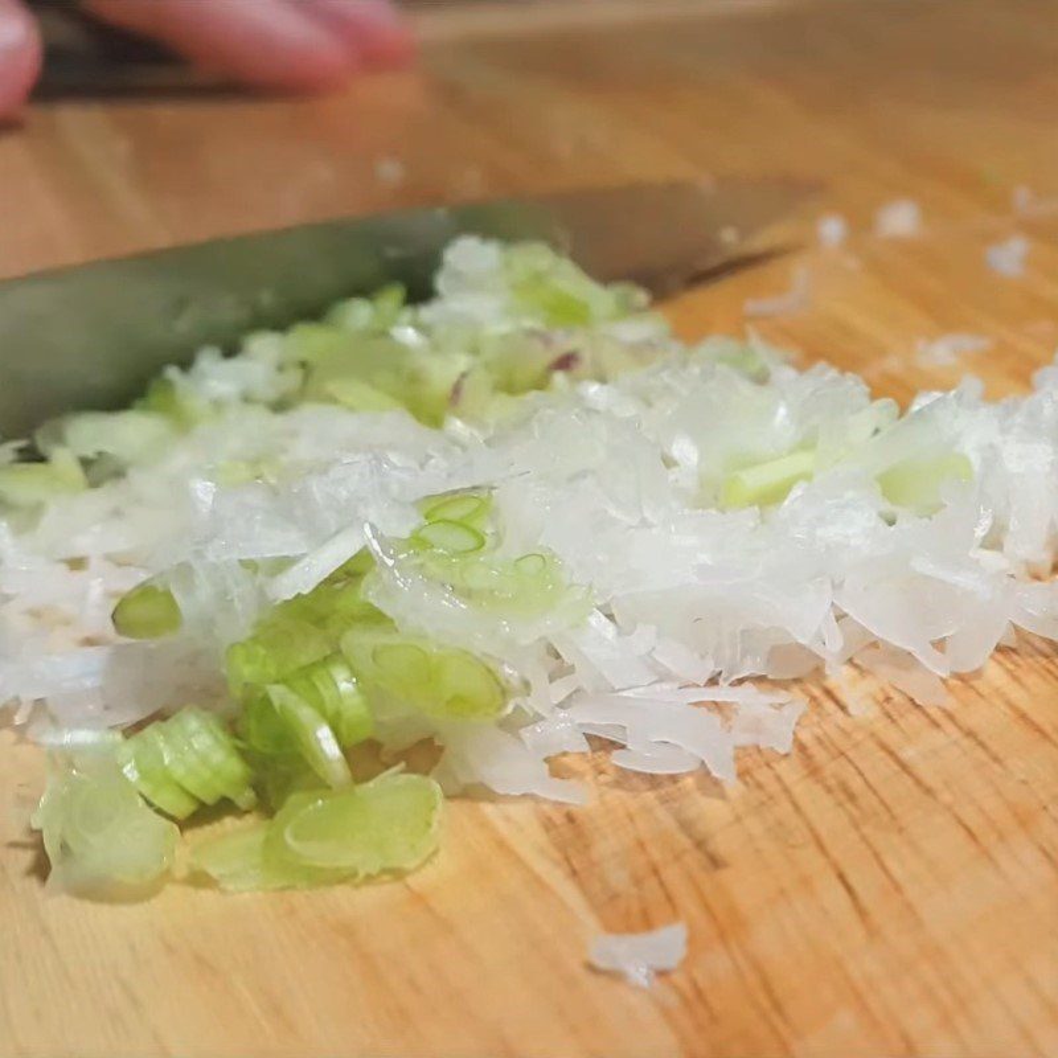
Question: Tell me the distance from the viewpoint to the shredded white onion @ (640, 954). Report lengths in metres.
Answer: 0.155 m

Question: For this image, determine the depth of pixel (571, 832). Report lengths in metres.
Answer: 0.168 m

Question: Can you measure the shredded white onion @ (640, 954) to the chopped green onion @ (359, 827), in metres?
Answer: 0.025 m

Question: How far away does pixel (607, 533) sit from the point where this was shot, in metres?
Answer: 0.185 m

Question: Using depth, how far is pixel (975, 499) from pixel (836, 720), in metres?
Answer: 0.027 m

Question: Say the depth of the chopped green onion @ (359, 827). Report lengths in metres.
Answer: 0.164 m

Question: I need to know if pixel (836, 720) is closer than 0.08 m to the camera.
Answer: no

